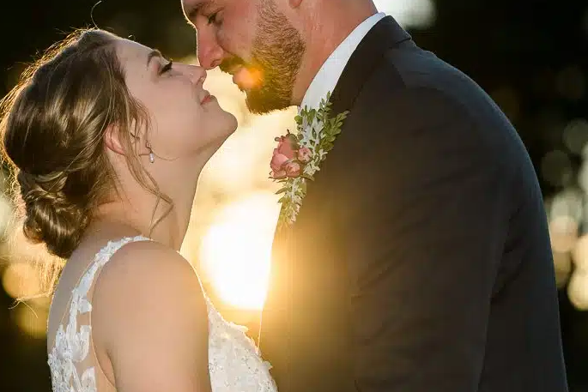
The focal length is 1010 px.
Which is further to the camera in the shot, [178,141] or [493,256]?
[178,141]

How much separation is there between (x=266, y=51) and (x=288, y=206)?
66 cm

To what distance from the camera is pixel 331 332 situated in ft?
10.2

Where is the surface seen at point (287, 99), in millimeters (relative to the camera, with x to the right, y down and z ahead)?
(-22, -362, 3770)

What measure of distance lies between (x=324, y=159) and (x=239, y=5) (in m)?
0.83

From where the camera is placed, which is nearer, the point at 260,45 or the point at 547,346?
the point at 547,346

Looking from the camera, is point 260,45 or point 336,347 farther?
point 260,45

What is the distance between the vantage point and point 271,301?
3.50m

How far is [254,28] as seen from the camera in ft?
12.3

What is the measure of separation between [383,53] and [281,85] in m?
0.57

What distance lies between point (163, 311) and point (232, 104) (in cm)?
2402

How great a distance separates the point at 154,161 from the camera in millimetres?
3941

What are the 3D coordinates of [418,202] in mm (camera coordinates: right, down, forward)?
(345, 19, 2816)

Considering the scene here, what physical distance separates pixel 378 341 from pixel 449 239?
340 mm

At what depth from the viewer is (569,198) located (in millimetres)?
34089

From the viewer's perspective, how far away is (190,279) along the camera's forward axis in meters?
3.37

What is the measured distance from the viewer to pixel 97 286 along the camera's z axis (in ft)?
11.3

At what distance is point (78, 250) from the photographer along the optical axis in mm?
3765

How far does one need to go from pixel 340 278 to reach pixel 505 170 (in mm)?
582

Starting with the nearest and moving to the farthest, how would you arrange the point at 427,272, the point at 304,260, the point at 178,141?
the point at 427,272 < the point at 304,260 < the point at 178,141

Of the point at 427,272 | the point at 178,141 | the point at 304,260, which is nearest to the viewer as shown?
the point at 427,272

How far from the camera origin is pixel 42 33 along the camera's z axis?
30.6 metres

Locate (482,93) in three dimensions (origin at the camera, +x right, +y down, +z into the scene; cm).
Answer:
(58, -32, 310)
